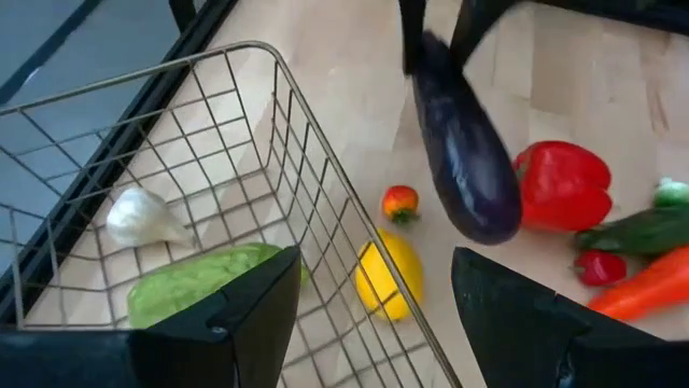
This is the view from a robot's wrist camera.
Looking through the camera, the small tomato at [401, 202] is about 12 in away.
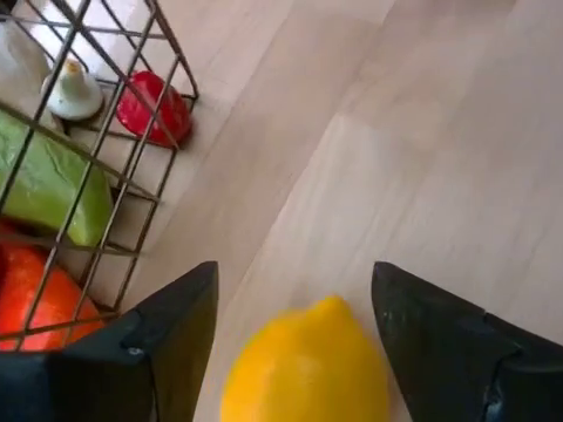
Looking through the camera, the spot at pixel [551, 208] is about 6 in away.
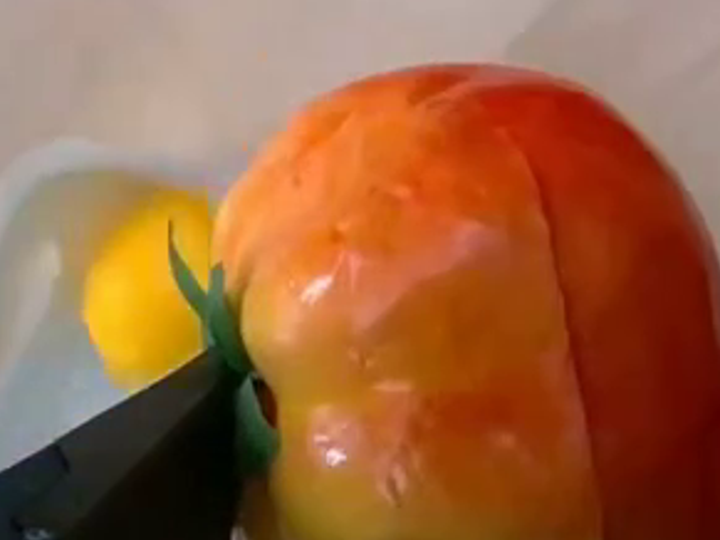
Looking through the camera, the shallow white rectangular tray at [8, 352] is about 12 in away.
